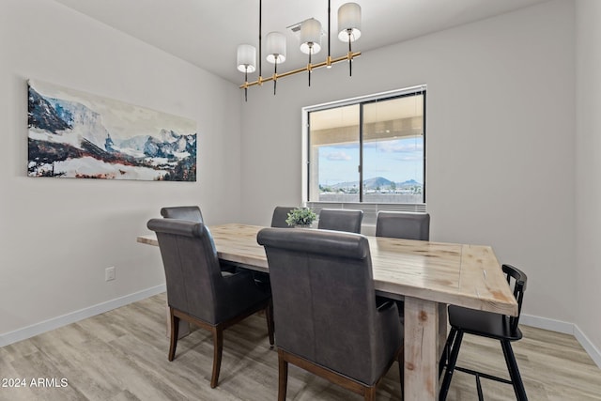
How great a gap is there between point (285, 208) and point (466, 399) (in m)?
2.05

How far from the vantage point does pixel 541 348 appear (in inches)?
82.8

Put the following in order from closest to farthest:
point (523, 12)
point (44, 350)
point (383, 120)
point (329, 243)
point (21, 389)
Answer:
point (329, 243) → point (21, 389) → point (44, 350) → point (523, 12) → point (383, 120)

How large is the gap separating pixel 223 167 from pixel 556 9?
379 centimetres

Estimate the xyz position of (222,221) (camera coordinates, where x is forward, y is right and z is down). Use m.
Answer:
(4.03, -1.11, 0.29)

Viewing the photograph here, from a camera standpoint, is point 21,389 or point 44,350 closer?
point 21,389

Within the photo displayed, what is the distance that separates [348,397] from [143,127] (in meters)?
3.07

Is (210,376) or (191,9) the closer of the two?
(210,376)

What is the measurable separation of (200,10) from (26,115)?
1640 millimetres

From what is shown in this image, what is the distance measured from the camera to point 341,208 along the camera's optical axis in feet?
11.7

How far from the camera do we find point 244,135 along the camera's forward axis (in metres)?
4.29

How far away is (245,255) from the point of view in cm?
167

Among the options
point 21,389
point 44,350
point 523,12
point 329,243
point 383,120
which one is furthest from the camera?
point 383,120

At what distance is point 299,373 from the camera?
1796 mm

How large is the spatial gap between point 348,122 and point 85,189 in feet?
9.38

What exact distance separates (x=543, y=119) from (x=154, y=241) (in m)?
3.27

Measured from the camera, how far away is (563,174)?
2330 mm

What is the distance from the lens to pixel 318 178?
3.80 meters

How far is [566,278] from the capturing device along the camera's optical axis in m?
2.35

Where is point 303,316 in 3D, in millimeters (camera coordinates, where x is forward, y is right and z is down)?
(1276, 15, 521)

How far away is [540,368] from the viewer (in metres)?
1.86

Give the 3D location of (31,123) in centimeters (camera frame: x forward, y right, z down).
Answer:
(225, -212, -61)

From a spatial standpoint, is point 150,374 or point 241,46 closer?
point 150,374
